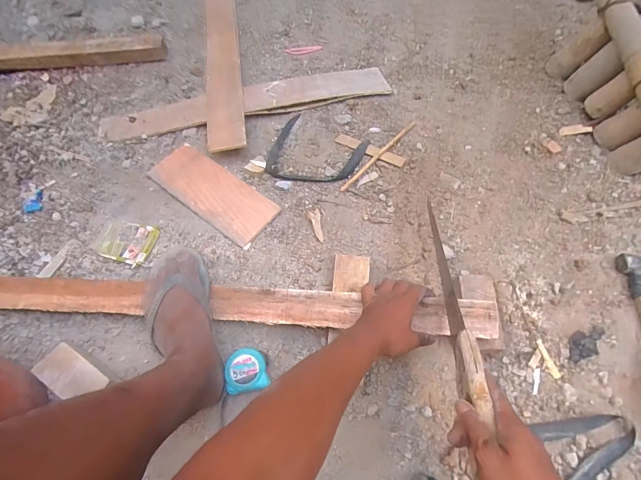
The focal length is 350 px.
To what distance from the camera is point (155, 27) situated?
3.277 ft

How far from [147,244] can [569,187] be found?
84.6 centimetres

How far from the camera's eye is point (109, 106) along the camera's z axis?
866mm

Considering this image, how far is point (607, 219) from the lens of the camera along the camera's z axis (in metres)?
0.664

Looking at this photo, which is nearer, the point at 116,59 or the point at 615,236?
the point at 615,236

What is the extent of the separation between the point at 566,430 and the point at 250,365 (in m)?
0.480

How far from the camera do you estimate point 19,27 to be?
100.3cm

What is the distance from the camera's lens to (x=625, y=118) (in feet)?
2.260

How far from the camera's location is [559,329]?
580mm

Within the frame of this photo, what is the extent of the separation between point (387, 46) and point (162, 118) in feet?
1.998

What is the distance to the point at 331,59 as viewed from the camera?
0.924m

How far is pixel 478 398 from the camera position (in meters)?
0.373

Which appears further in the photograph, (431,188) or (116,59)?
(116,59)

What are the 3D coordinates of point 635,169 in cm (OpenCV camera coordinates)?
(62.8, -14.0, 69.6)

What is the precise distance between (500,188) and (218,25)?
2.872ft

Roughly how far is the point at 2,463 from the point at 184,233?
0.492 metres

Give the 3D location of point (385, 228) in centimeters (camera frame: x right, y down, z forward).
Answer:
(12.8, -2.2, 68.4)

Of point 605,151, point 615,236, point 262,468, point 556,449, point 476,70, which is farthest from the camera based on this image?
point 476,70

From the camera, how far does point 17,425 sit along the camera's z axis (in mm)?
259

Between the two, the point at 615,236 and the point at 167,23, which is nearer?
the point at 615,236

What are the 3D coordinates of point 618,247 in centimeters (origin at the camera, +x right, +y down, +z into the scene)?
(54.5, 1.3, 63.7)

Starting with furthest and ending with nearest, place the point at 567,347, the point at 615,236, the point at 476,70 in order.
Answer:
the point at 476,70, the point at 615,236, the point at 567,347

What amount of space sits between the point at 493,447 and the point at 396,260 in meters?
0.361
